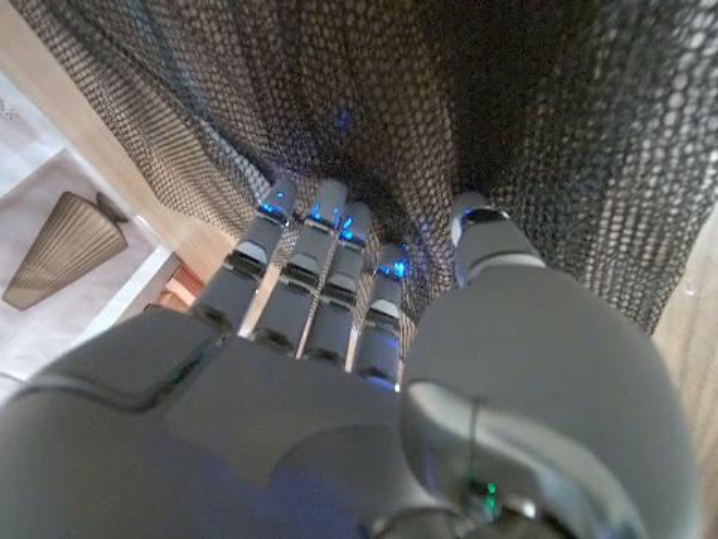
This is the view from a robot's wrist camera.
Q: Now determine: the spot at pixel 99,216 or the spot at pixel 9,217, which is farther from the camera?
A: spot at pixel 99,216
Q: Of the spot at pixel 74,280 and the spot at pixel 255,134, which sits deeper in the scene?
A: spot at pixel 74,280
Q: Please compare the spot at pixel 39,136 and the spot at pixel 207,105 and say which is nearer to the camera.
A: spot at pixel 207,105
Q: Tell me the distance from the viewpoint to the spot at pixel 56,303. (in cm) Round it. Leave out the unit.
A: 33
